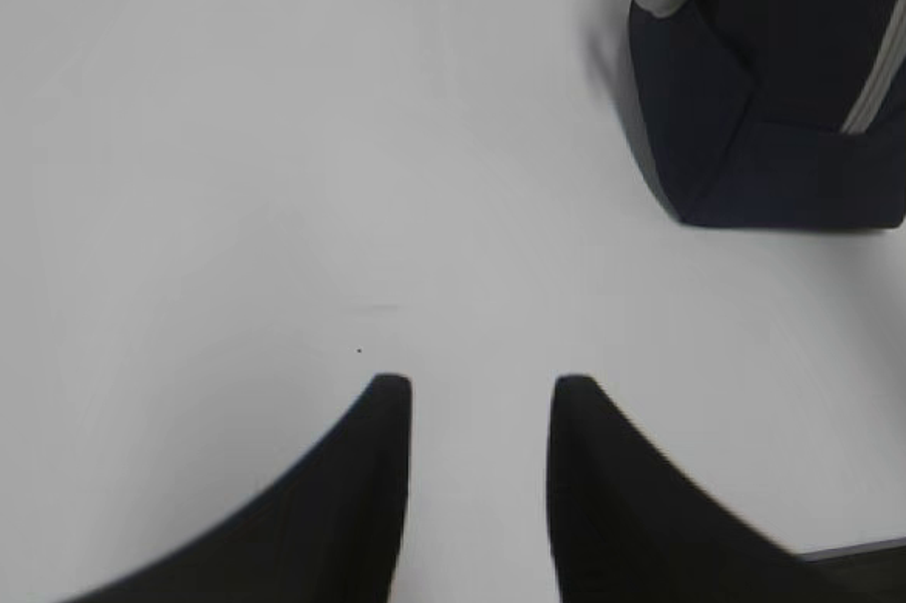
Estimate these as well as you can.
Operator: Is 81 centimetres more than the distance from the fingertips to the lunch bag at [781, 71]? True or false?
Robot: True.
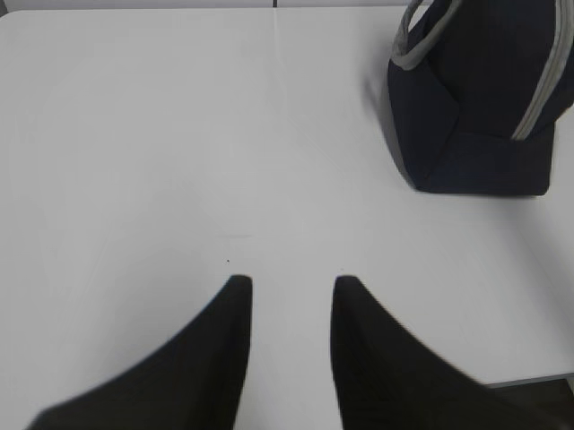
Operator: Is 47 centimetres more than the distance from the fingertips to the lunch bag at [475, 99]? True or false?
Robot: True.
